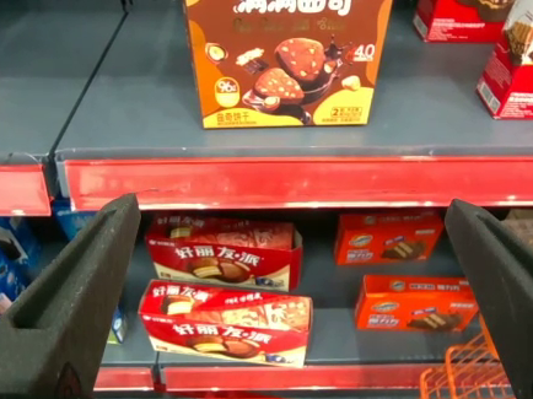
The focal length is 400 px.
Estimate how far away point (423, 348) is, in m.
0.607
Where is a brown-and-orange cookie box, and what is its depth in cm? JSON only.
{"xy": [246, 325], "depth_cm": 50.5}
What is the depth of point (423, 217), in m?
0.631
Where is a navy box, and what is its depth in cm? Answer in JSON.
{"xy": [5, 232], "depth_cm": 59.0}
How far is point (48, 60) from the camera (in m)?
0.388
